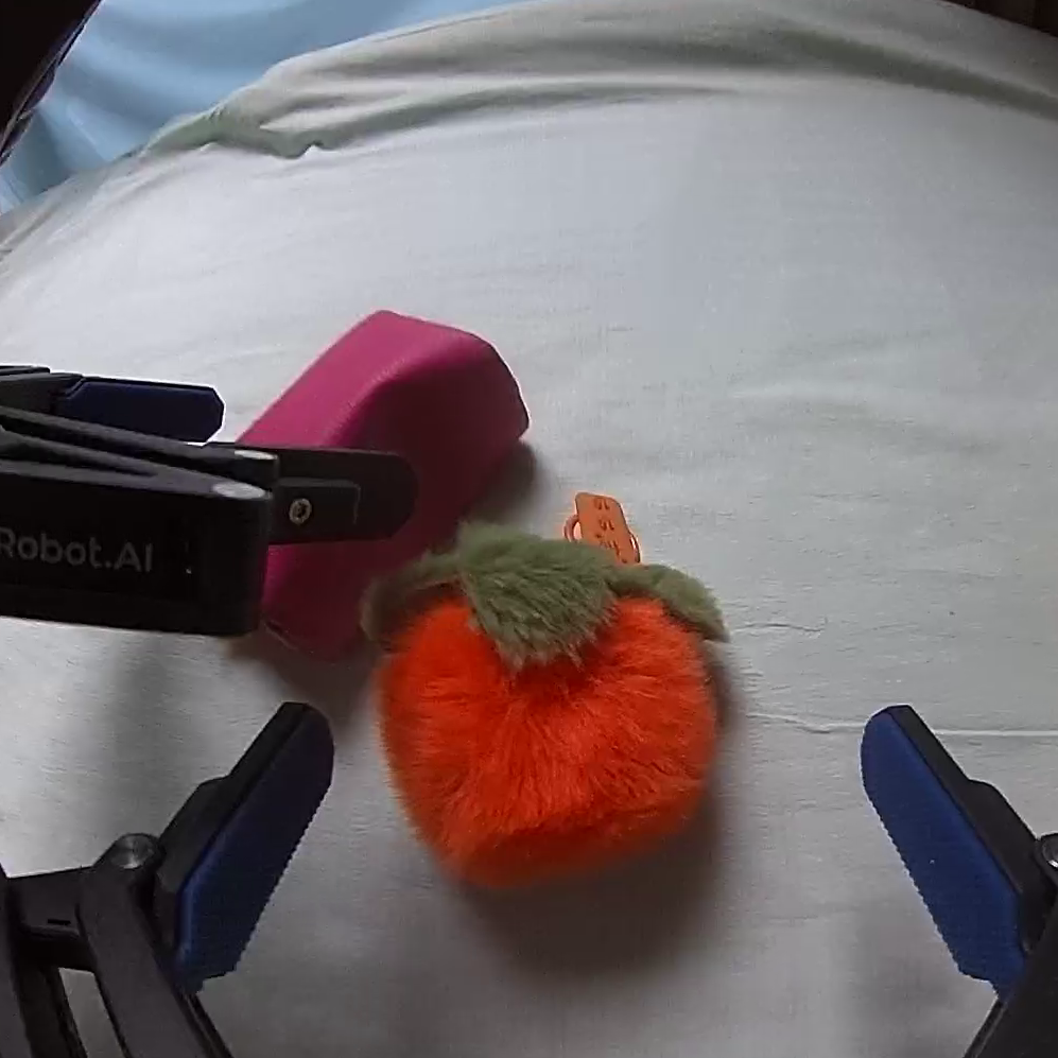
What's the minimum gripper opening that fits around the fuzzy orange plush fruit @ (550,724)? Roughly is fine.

Approximately 7 centimeters.

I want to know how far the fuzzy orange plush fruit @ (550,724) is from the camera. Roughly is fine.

11 centimeters from the camera.

